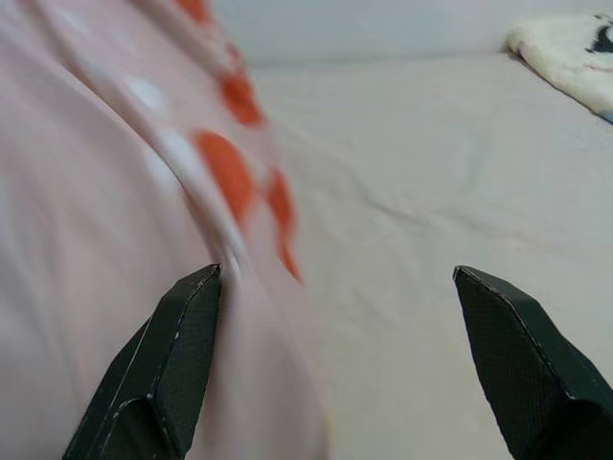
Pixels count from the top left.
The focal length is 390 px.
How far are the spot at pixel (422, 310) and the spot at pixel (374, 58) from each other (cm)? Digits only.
67.2
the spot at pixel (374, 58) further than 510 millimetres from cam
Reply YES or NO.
YES.
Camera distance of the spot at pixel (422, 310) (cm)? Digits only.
43.7
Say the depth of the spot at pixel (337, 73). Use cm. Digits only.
83.9
